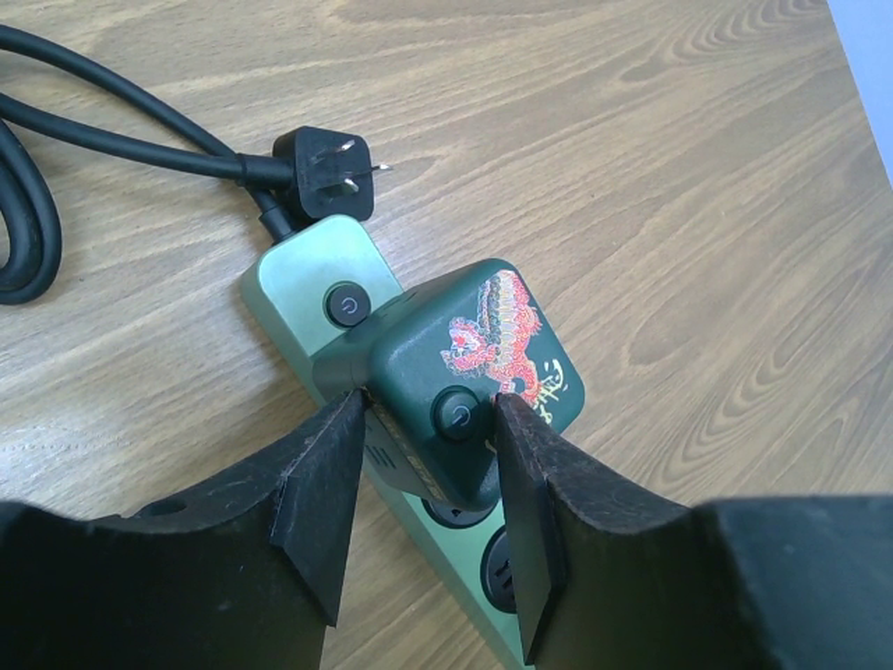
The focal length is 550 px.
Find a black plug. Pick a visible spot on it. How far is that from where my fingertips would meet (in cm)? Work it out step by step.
Where the fingertips would meet: pixel (428, 402), depth ≈ 14.9 cm
Black plug: pixel (332, 161), depth ≈ 20.1 cm
Forward = object depth - fingertip depth = 20.1 - 14.9 = 5.2 cm
Right of the fingertips ≈ -3.8 cm
Down from the fingertips ≈ -8.3 cm
Total distance = sqrt(forward^2 + right^2 + down^2) = sqrt(5.2^2 + (-3.8)^2 + (-8.3)^2) = 10.5 cm
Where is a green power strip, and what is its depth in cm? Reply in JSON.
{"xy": [286, 285], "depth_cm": 18.7}
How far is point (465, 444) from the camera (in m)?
0.14
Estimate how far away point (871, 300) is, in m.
0.44
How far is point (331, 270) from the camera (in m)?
0.19
